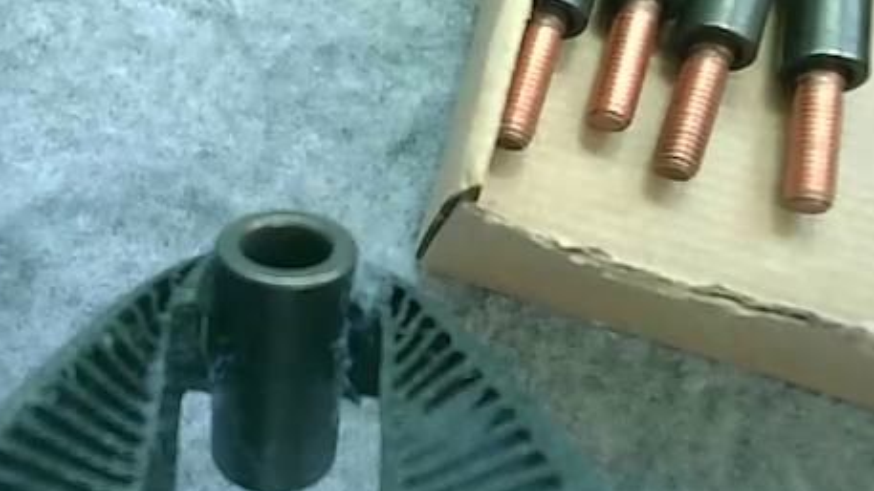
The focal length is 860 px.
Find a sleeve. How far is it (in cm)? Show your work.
Position in the image: (278, 348)
Endpoints: (204, 343), (343, 360)
Span in the image = √((343 − 204)² + (360 − 343)²) = 140 px
Real span ≈ 1.9 cm
Distance from the camera = focal length × real span ÷ span in the image = 860 × 1.9 ÷ 140 = 11.7 cm
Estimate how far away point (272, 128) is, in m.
0.190
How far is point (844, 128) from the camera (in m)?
0.196
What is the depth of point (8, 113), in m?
0.188
